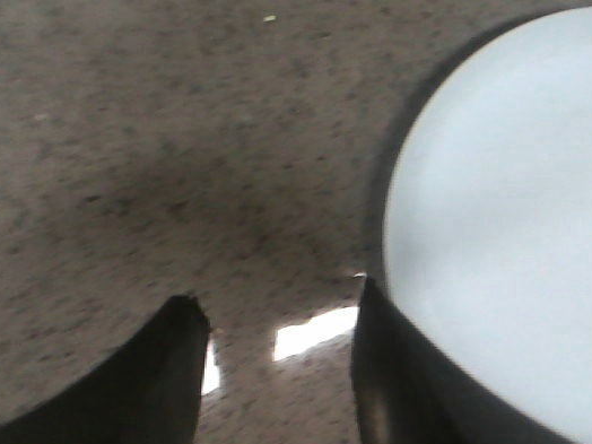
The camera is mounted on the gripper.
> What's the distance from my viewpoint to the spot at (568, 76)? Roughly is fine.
roughly 22 centimetres
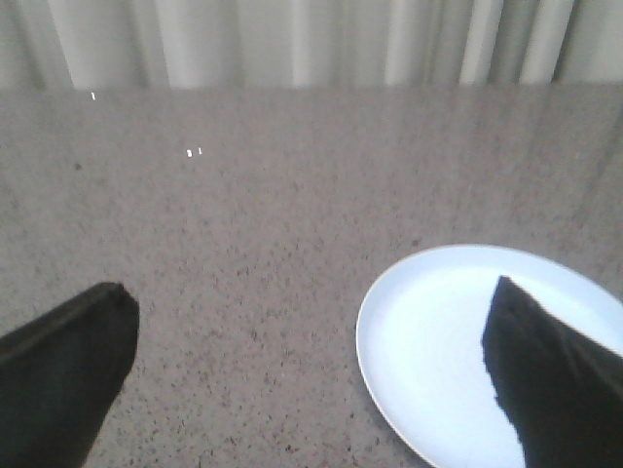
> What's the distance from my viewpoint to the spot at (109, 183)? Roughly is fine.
roughly 48 centimetres
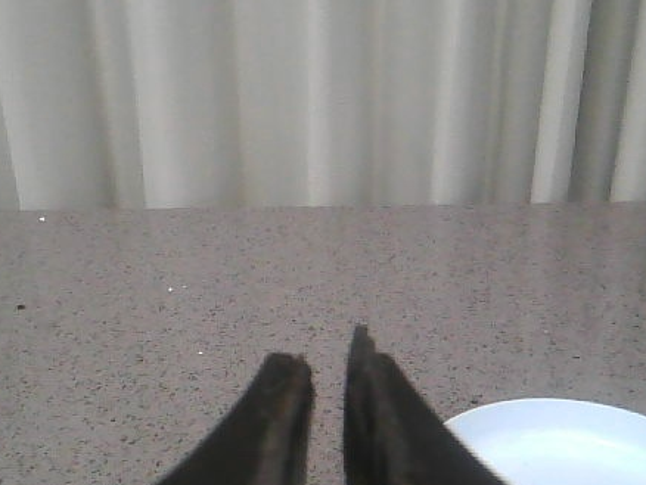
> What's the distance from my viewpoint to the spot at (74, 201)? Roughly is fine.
roughly 78 centimetres
